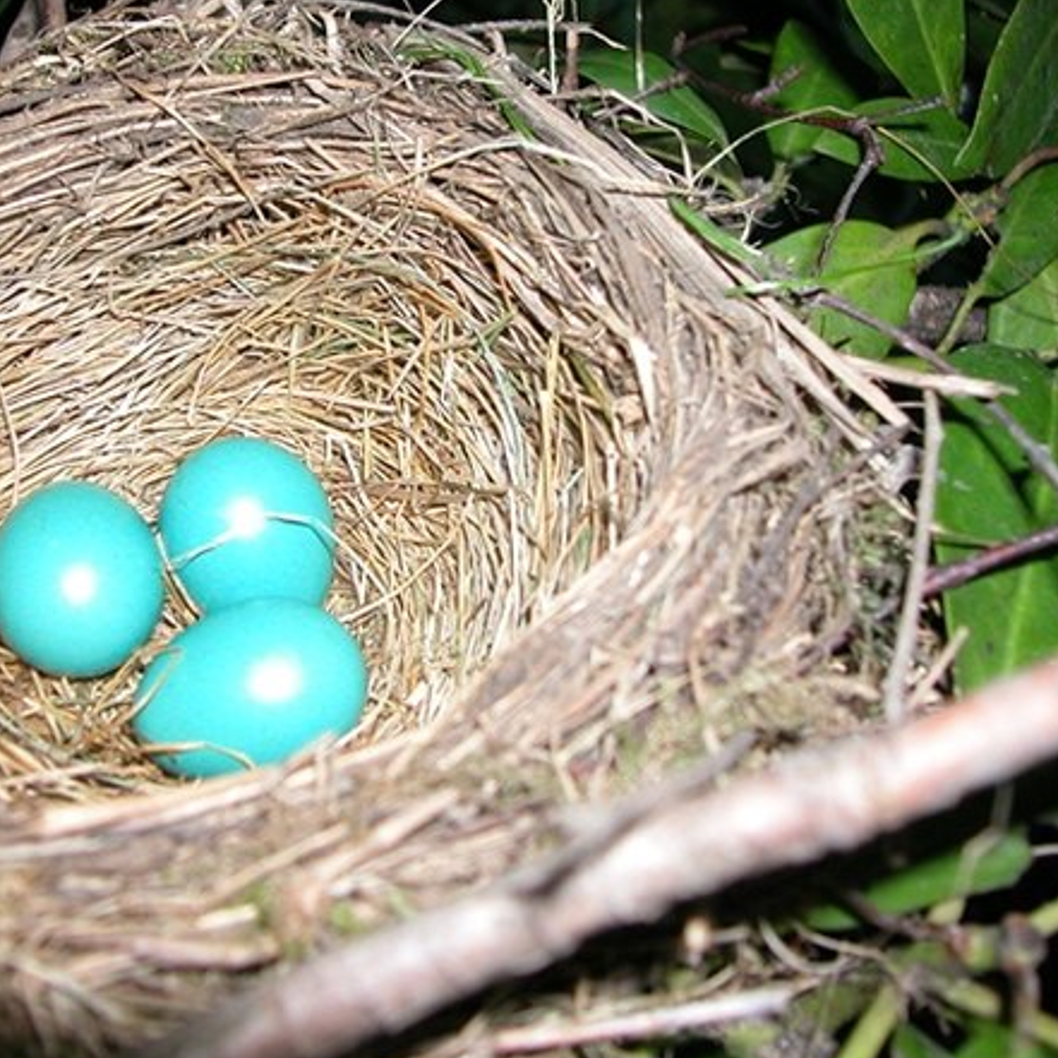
Along the camera's viewing axis, the thin branch at (917,560) is 285 millimeters out.
Based on the photo, the length of the egg shell at (250,687) is estimated at 31 millimeters.
The camera depth at the stem at (862,1049) is 273 millimeters.
The width of the egg shell at (250,687) is 21 millimeters.
